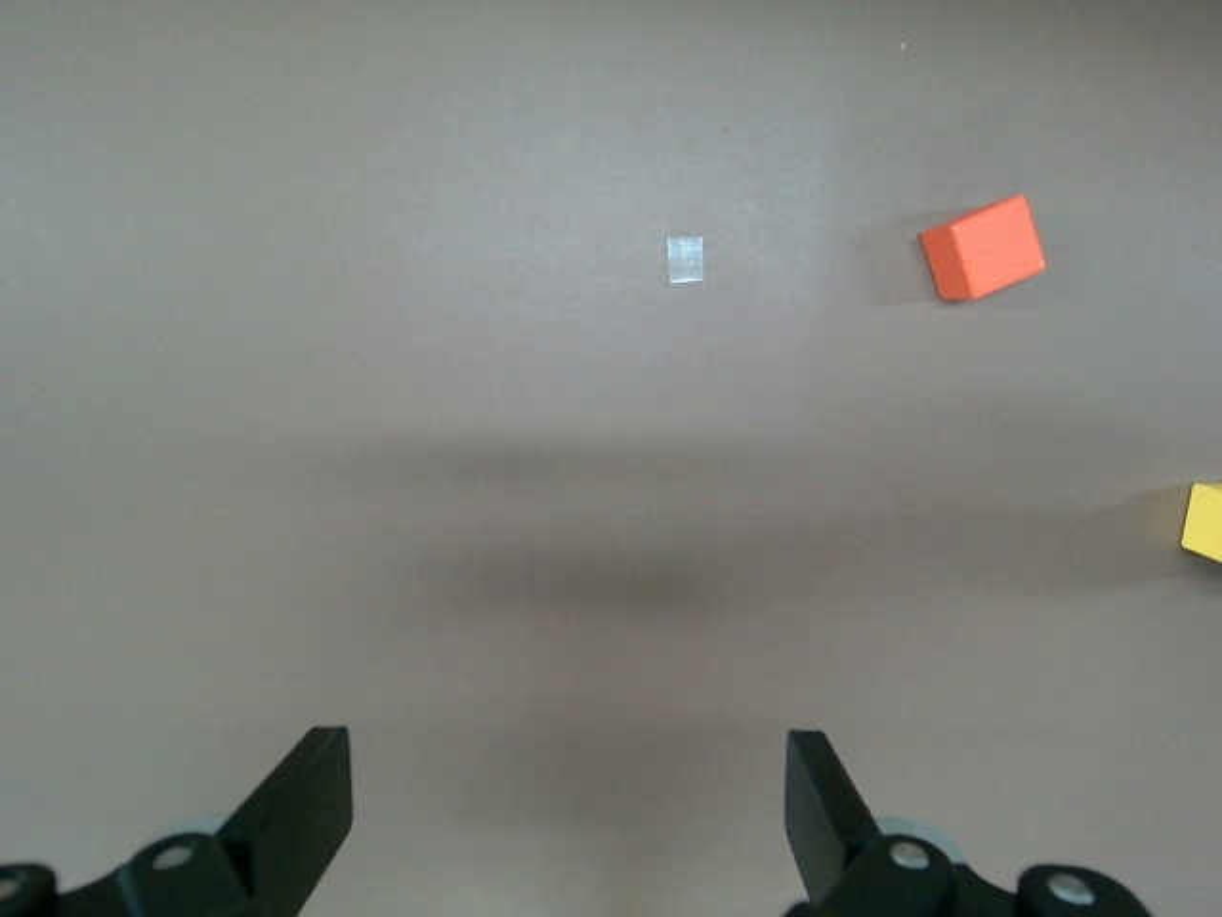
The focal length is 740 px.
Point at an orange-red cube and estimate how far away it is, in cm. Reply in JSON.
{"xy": [986, 249], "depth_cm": 46.6}
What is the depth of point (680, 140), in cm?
49.0
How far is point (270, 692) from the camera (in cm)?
56.9
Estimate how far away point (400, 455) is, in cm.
53.2
